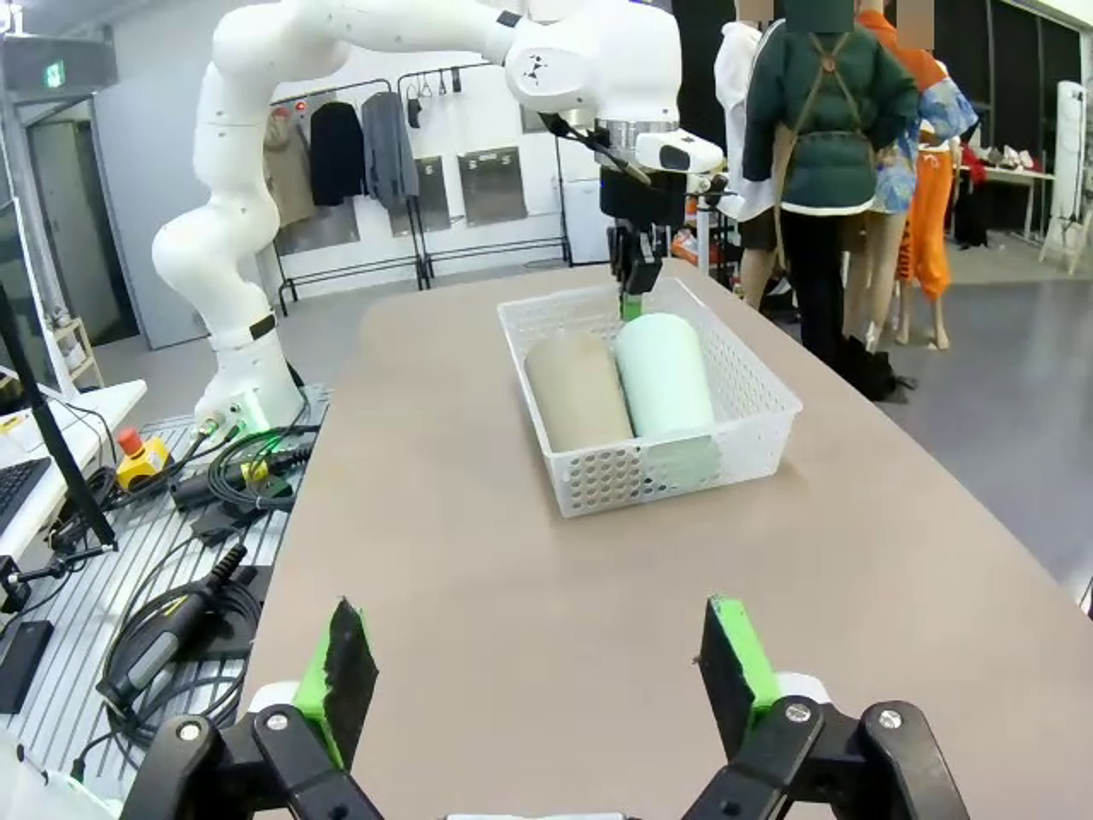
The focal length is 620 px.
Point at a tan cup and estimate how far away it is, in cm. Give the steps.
Position in the image: (579, 390)
Opposite edges: (535, 400), (618, 379)
Apparent size = sqrt((618 - 535)**2 + (400 - 379)**2) = 86 px
Real size ~ 7.5 cm
Distance from the camera = focal length * real size / apparent size = 620 * 7.5 / 86 = 54.1 cm
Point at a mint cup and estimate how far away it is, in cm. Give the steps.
Position in the image: (666, 385)
Opposite edges: (621, 384), (703, 367)
Apparent size = sqrt((703 - 621)**2 + (384 - 367)**2) = 84 px
Real size ~ 7.5 cm
Distance from the camera = focal length * real size / apparent size = 620 * 7.5 / 84 = 55.4 cm
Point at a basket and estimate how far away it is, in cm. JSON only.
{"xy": [666, 480], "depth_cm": 48.9}
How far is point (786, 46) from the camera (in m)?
1.509
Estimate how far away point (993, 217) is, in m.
4.208
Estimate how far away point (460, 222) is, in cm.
392.0
